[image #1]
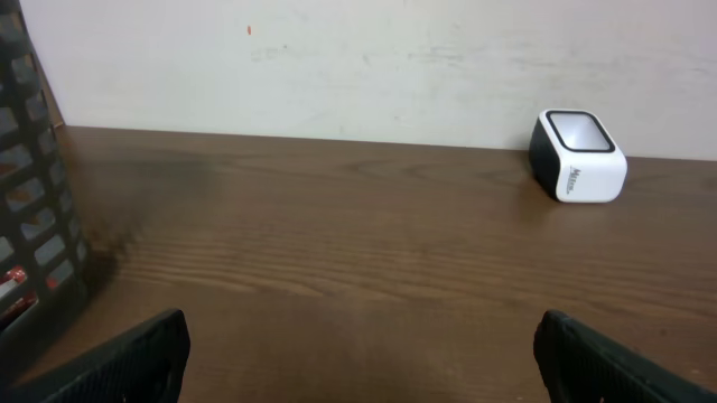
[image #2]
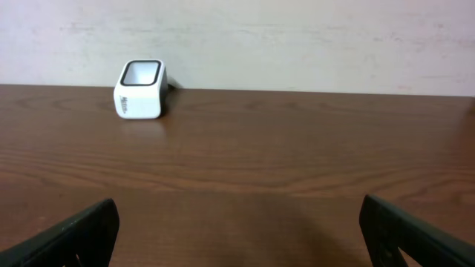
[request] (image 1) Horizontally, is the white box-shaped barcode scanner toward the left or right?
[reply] right
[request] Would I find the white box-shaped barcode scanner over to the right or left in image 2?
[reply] left
